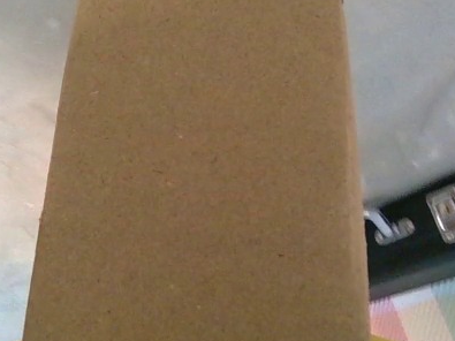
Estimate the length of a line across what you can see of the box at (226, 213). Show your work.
True size ≈ 5.4 cm
Edge pixels: (43, 213), (361, 213)
Size in pixels = 361 - 43 = 318 px
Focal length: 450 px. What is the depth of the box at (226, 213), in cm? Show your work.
Depth = focal length * true size / size in pixels = 450 * 5.4 / 318 = 7.6 cm
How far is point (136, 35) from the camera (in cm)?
8.5
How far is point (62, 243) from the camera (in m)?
0.07
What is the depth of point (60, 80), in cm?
15.9
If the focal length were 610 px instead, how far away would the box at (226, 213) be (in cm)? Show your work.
Depth = focal length * true size / size in pixels = 610 * 5.4 / 318 = 10.4 cm
